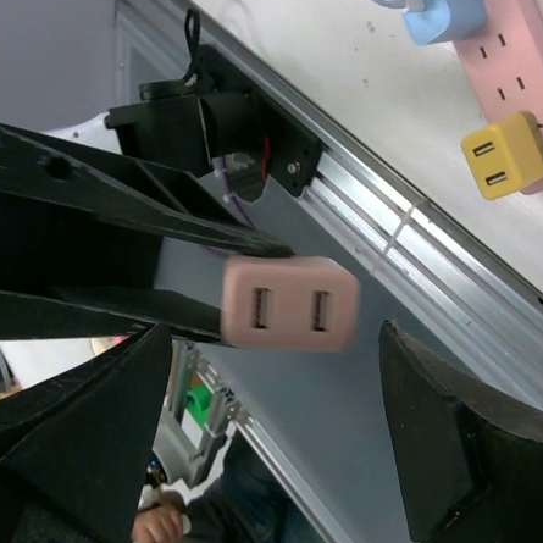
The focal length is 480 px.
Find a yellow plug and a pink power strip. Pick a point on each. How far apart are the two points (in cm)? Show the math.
Yellow plug: pixel (507, 153), depth ≈ 25.9 cm
Pink power strip: pixel (513, 64), depth ≈ 28.1 cm
Offset across the image ≈ 6.0 cm
Depth offset = 28.1 - 25.9 = 2.2 cm
Straight-line distance = sqrt(offset across the image^2 + depth offset^2) = sqrt(6.0^2 + 2.2^2) = 6.4 cm
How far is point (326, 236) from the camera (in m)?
0.497
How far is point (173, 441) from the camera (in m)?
1.013
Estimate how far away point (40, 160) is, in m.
0.157
